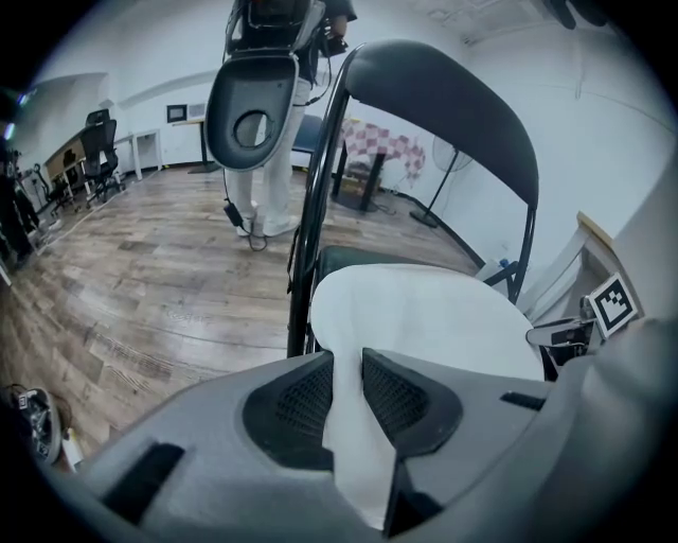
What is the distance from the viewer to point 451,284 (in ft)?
0.594

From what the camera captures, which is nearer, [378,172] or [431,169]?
[378,172]

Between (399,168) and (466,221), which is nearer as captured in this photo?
(466,221)

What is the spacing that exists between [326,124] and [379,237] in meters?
1.122

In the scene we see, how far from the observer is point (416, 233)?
4.840 feet

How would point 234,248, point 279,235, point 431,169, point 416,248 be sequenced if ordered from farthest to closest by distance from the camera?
point 431,169
point 416,248
point 279,235
point 234,248

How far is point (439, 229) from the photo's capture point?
1827mm

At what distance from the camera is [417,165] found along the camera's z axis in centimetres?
116.9

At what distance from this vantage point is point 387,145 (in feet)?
3.059

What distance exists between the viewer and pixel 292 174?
199.7cm

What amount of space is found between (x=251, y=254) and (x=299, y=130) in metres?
1.646

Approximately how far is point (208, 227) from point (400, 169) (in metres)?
2.611

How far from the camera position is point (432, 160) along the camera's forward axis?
1994 millimetres

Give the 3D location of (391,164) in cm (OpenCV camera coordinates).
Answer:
(73.4, -165.0, 214.9)

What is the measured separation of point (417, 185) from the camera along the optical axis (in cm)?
238.6

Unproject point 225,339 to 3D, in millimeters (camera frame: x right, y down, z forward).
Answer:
(-391, 224, 435)

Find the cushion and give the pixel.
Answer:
(424, 314)

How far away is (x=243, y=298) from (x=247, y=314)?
0.075m
